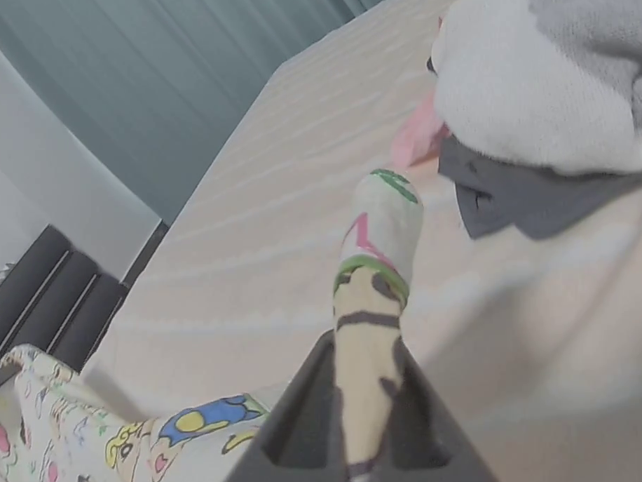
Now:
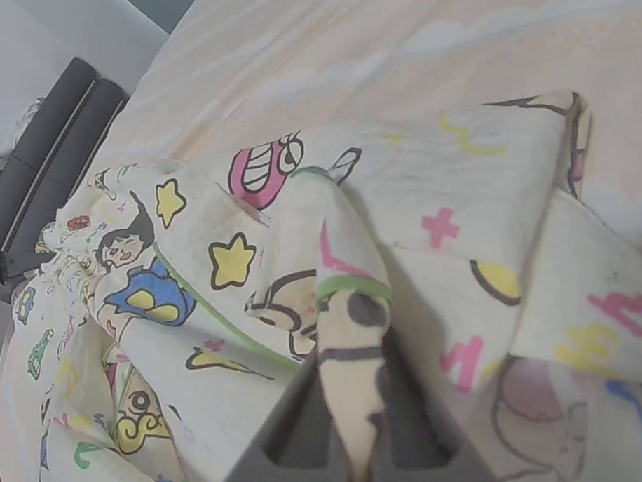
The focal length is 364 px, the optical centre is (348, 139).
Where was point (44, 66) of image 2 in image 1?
[18, 227]
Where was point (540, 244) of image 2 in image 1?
out of view
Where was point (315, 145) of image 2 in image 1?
out of view
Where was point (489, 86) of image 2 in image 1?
out of view
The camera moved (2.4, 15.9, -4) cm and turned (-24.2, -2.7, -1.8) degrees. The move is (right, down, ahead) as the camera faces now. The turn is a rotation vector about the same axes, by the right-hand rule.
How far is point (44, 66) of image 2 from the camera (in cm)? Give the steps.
Match in image 1: (18, 227)
Lens distortion: too large to triangulate
Depth: about 150.6 cm
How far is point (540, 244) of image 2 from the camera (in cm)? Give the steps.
Match in image 1: out of view, so can't triangulate
Depth: about 7.7 cm
